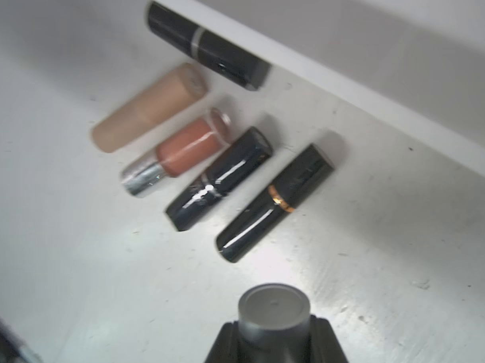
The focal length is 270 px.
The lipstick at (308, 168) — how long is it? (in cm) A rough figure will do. 8 centimeters
